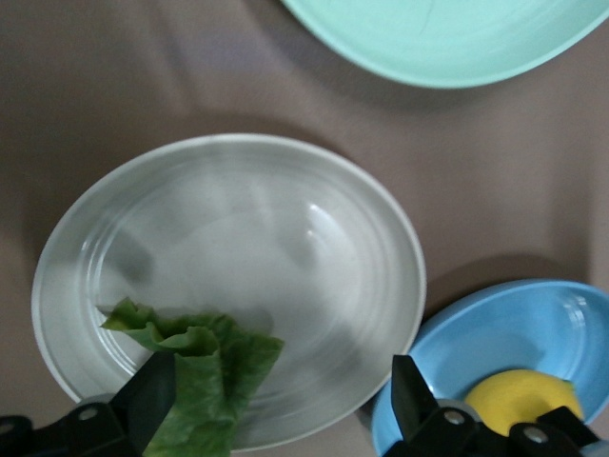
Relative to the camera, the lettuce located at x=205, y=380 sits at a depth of 20.4 centimetres.
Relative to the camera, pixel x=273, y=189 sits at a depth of 18.8 centimetres.
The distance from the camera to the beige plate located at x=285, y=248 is 20.5 centimetres.
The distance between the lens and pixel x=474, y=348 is 26.8 centimetres.
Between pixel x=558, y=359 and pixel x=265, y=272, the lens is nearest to pixel x=265, y=272.
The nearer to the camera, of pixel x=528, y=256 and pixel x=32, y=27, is pixel x=32, y=27.
